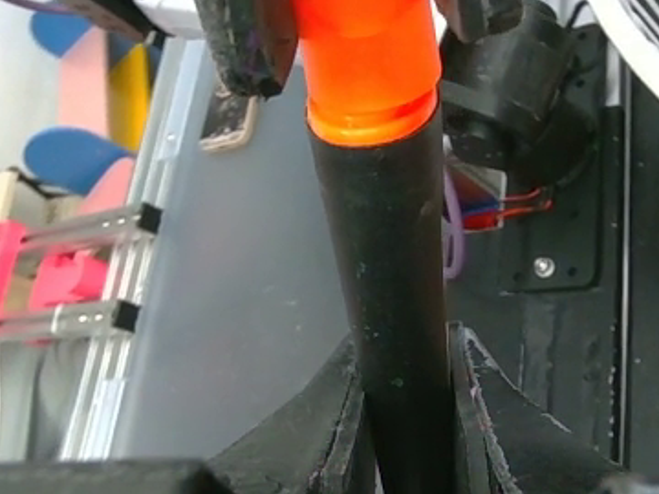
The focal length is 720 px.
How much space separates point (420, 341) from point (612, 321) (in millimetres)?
369

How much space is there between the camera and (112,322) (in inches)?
29.87

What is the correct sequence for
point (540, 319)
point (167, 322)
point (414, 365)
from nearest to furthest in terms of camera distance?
1. point (414, 365)
2. point (540, 319)
3. point (167, 322)

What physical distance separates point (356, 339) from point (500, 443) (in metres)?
0.03

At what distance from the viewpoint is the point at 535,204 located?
48.3 centimetres

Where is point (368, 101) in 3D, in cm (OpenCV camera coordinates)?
(0.4, -1.6, 7.7)

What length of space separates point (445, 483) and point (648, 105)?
42.5cm

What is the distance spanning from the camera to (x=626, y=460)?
401 millimetres

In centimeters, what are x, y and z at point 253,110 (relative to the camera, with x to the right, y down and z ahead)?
(-7.6, -14.0, 75.5)

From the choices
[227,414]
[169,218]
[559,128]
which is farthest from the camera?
[169,218]

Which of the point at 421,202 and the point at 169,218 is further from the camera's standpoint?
the point at 169,218

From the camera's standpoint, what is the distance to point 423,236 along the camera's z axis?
0.300 ft

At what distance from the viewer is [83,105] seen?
80.62 inches

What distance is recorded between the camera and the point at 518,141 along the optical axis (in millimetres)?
397

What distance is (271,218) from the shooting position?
684mm

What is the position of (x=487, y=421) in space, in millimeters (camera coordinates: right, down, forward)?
(20, 22, 89)

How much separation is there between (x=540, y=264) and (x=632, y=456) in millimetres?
135

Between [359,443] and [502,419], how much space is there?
19 millimetres

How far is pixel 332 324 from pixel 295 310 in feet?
0.15

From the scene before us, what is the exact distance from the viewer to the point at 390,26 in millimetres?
72

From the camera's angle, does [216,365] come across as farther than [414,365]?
Yes

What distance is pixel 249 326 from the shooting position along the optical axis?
0.65 m

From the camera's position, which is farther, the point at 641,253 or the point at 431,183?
the point at 641,253
